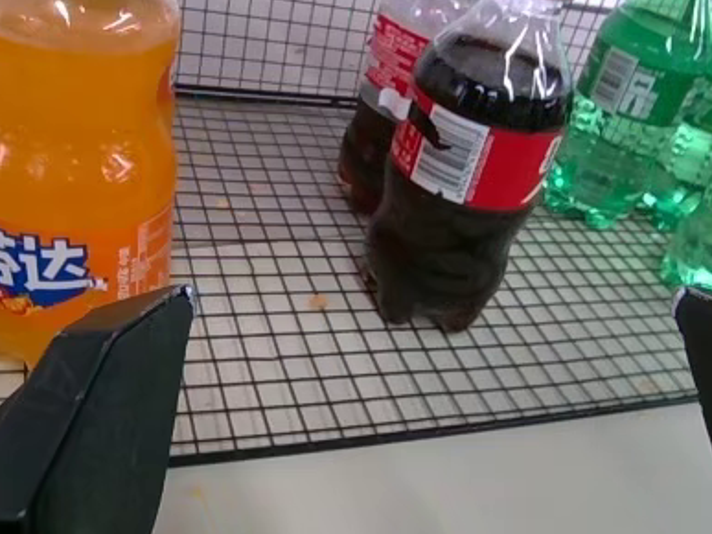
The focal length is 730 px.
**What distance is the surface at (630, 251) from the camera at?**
0.408 m.

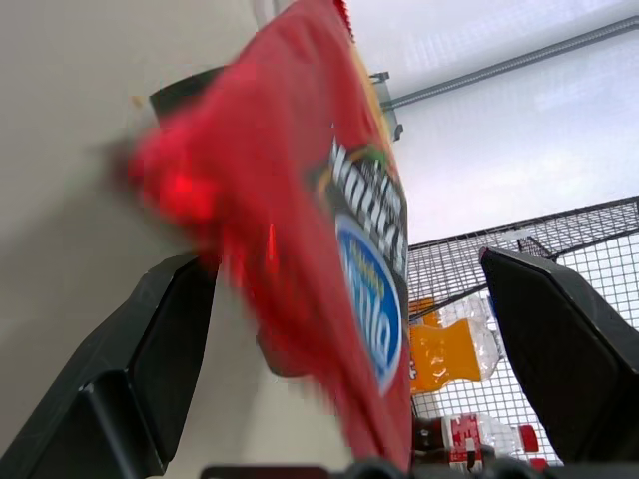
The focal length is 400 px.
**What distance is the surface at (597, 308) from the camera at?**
0.070 m.

